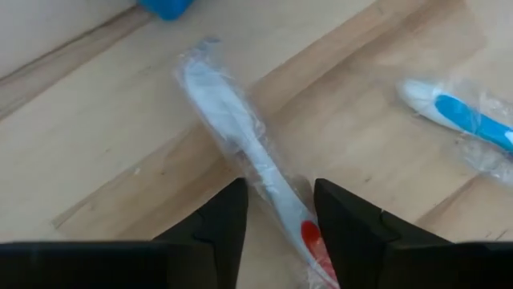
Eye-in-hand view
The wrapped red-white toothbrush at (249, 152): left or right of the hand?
left
